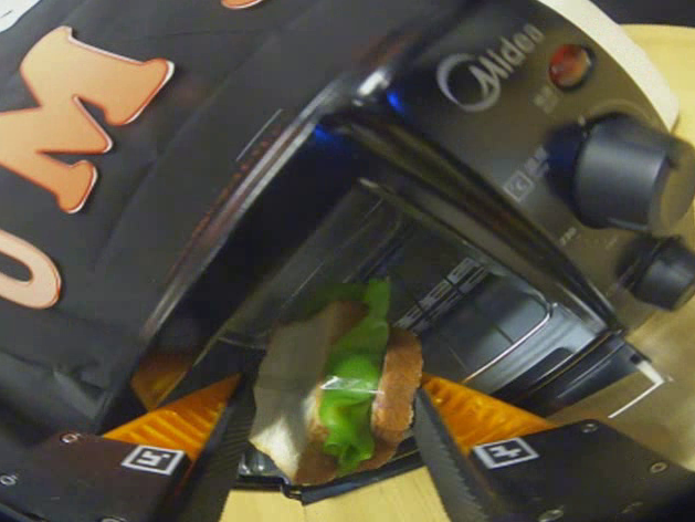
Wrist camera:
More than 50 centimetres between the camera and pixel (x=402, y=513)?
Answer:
No
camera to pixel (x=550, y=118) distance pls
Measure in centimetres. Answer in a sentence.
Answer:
From where the picture was taken, pixel (x=550, y=118) is about 7.2 centimetres away.
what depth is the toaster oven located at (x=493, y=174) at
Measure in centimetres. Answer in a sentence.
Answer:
The camera sees the toaster oven located at (x=493, y=174) at a depth of 7.7 centimetres.
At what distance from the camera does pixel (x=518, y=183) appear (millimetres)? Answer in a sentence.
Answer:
Along the camera's viewing axis, pixel (x=518, y=183) is 79 millimetres out.
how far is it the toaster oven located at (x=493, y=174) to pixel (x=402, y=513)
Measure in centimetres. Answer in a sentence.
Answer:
The actual distance between the toaster oven located at (x=493, y=174) and pixel (x=402, y=513) is close to 26.1 centimetres.
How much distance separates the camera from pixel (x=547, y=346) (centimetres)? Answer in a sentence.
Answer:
The range from the camera to pixel (x=547, y=346) is 15.9 centimetres.
